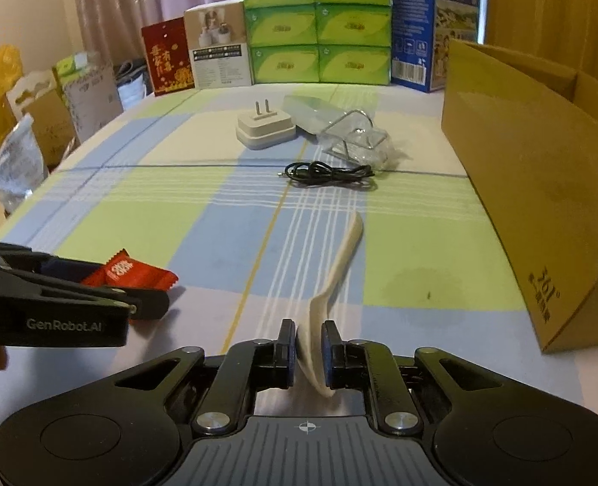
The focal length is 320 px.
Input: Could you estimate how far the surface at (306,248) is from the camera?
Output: ~23.8 cm
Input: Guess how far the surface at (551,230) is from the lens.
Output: ~14.9 cm
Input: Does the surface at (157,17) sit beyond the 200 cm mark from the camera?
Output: No
